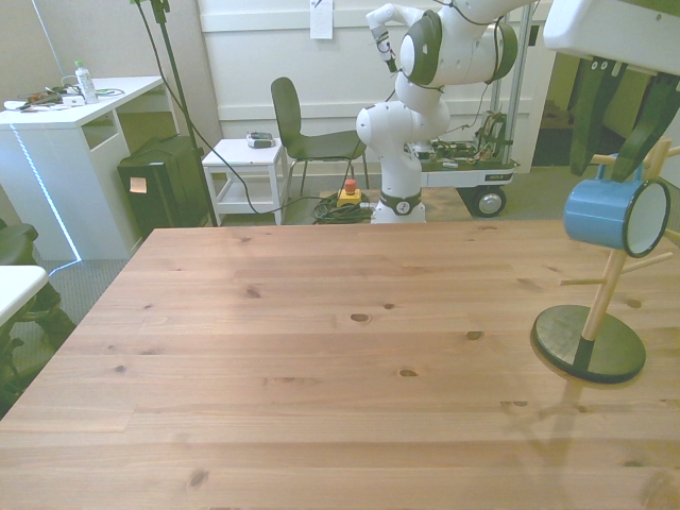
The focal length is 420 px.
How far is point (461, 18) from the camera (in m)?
0.692
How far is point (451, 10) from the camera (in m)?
0.700
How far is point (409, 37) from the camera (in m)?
0.739
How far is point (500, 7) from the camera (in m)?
0.626
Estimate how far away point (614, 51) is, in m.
0.353
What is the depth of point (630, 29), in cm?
34.6
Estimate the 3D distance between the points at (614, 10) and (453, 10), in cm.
41.5
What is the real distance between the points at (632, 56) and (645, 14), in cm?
3.2
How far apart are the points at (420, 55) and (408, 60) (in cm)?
2.8
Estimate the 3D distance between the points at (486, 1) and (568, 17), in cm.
34.2
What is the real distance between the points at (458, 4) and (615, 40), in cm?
40.2
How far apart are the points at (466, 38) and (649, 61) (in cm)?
41.5
